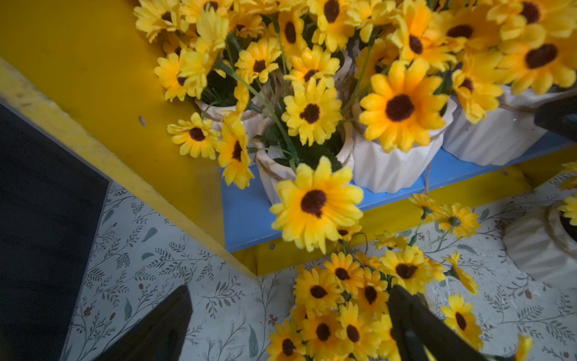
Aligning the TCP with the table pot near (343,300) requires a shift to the right.
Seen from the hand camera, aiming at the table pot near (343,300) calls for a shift down.
